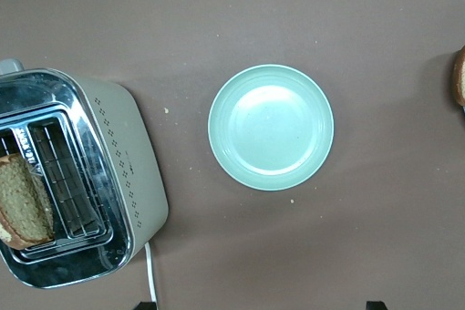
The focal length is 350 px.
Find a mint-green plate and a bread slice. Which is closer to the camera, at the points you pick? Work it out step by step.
Mint-green plate: pixel (271, 117), depth ≈ 57.5 cm
Bread slice: pixel (22, 216), depth ≈ 38.7 cm
Comparison: 38.7 < 57.5
Answer: bread slice
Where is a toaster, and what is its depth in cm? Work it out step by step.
Location: (77, 128)
Edge pixels: (77, 76), (82, 281)
Size in the image = √((82 − 77)² + (281 − 76)²) = 205 px
Actual size ≈ 24.1 cm
Depth = focal length × actual size ÷ size in the image = 350 × 24.1 ÷ 205 = 41.1 cm
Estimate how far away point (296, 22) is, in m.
0.558
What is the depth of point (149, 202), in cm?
49.9
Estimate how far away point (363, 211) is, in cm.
61.7
